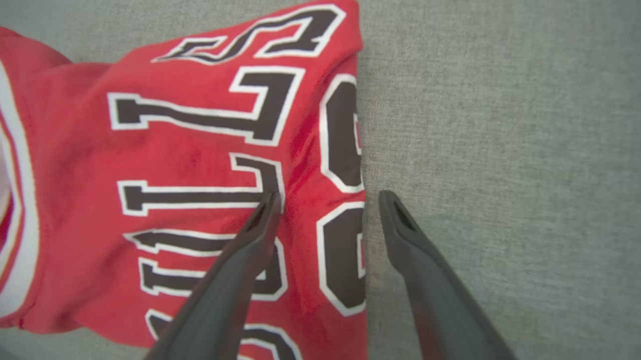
Find out if pixel <506, 82> is farther than 5 cm from the camera
Reply YES or NO.
YES

Depth reading at pixel <401, 269>? Answer in centimetres.
The depth is 8.3 cm.

Quick one: depth of pixel <286, 275>? Answer in centimetres.
Roughly 9.2 cm.

depth from camera for pixel <263, 46>
Answer in centimetres.
About 8.7 cm.

How far are pixel <286, 275> and pixel <497, 265> from each other? Answer in centimetres.
They're about 8.2 cm apart.

Depth estimate for pixel <553, 221>, please. Answer in centimetres.
About 9.3 cm.

Say the depth of pixel <102, 289>. Answer in centimetres.
Pixel <102, 289> sits about 10.2 cm away.

